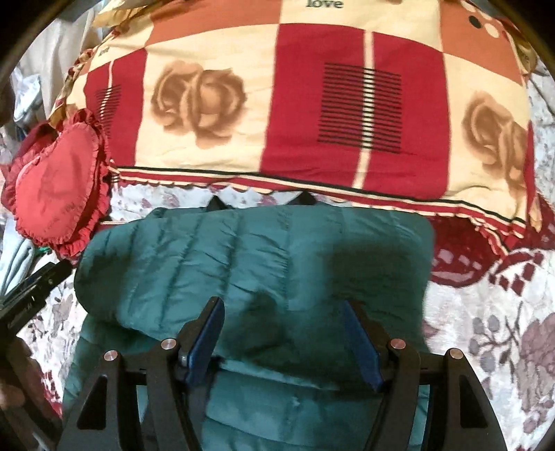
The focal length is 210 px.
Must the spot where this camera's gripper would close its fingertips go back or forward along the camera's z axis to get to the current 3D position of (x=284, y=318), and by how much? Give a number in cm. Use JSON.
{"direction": "forward", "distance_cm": 2.7}

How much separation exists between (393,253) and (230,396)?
0.598ft

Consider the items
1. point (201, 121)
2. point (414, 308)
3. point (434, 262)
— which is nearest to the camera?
point (414, 308)

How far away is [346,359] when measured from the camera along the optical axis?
139 mm

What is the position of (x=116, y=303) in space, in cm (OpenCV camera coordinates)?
(-16.9, 6.2, 16.9)

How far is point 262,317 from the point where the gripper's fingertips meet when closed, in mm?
36

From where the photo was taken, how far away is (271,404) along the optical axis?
12.9 centimetres

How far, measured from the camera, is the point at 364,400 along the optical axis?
0.385 ft

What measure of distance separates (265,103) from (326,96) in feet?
0.285

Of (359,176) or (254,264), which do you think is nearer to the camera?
(254,264)

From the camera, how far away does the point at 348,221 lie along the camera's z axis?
0.626ft

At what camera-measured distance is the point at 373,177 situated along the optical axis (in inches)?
10.47

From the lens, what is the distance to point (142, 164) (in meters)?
0.330

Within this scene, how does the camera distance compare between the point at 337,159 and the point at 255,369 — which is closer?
the point at 255,369

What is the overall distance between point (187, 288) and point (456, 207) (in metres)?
0.366

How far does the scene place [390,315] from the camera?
0.451 ft

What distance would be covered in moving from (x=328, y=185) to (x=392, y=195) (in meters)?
0.096

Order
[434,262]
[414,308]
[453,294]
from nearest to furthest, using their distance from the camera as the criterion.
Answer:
[414,308] < [453,294] < [434,262]

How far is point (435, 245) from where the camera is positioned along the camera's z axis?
0.248m

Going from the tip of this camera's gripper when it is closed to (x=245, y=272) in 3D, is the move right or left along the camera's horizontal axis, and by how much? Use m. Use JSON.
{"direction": "left", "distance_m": 0.029}

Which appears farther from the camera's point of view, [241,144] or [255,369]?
[241,144]

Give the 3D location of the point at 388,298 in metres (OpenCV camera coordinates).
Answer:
(0.084, 0.042, 0.146)

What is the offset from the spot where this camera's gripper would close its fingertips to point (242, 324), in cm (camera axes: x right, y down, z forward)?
(-2.9, 2.5, 2.5)

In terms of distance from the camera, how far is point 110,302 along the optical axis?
0.558 ft

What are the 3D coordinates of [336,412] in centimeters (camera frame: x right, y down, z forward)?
(4.2, 12.3, 11.6)

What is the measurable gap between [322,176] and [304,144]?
5.0 cm

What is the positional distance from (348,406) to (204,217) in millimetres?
225
